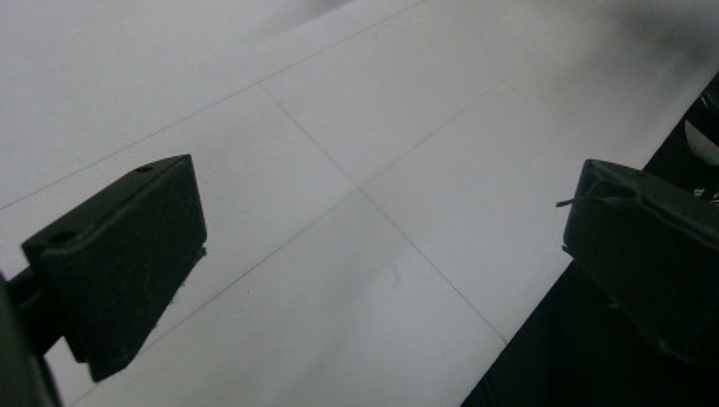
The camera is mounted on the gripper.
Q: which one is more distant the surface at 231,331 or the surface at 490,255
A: The surface at 490,255.
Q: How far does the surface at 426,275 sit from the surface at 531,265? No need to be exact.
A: 0.06 metres.
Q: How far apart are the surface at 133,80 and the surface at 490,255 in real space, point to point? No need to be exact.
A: 0.22 metres.
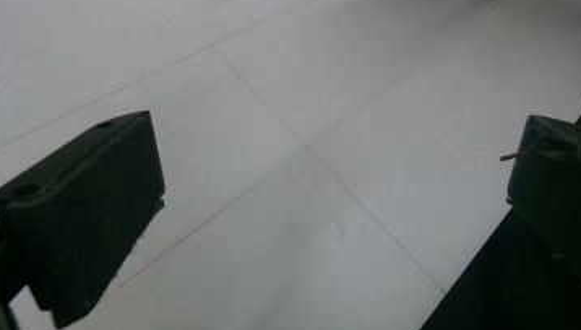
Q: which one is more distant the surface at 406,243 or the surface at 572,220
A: The surface at 406,243.
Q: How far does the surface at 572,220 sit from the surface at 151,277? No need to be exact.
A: 0.16 metres.
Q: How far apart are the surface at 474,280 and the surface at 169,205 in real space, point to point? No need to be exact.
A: 0.16 metres.
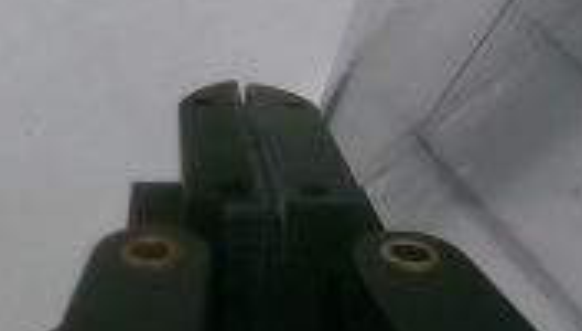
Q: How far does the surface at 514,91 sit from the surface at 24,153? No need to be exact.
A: 0.11 metres.
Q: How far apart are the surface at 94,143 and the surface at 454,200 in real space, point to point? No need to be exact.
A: 0.08 metres.
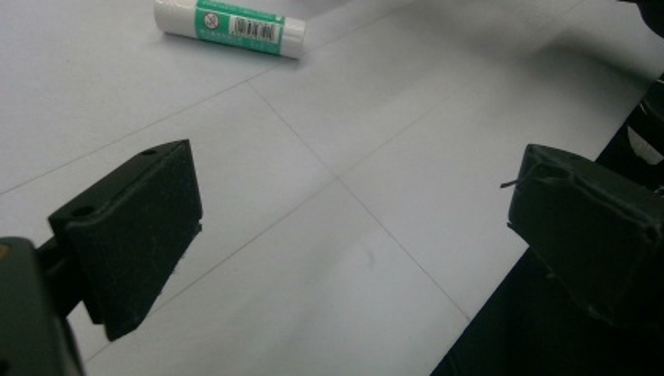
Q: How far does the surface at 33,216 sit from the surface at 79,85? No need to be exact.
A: 0.08 metres.
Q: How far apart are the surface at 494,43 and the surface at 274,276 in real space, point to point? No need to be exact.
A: 0.28 metres.
